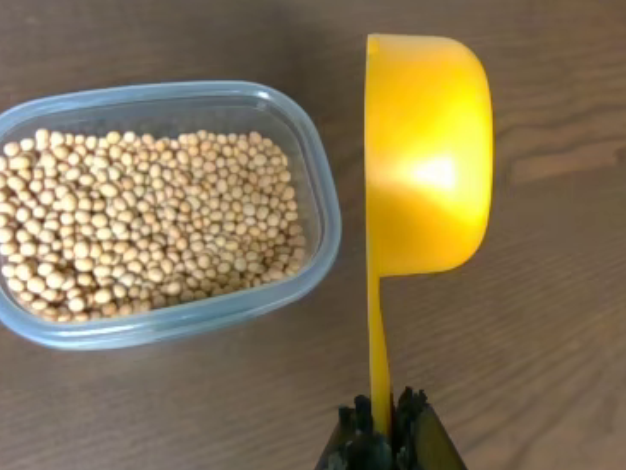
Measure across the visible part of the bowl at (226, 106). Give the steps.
Actual size ≈ 12.1 cm
Opposite edges: (133, 86), (168, 336)
Size in the image = sqrt((168 - 133)^2 + (336 - 86)^2) = 252 px
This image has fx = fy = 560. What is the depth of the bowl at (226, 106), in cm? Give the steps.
Distance from the camera = focal length * actual size / size in the image = 560 * 12.1 / 252 = 26.9 cm
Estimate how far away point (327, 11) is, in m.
0.406
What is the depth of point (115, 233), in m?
0.264
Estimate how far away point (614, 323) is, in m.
0.391
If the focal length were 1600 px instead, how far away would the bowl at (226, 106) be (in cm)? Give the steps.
Distance from the camera = focal length * actual size / size in the image = 1600 * 12.1 / 252 = 76.8 cm
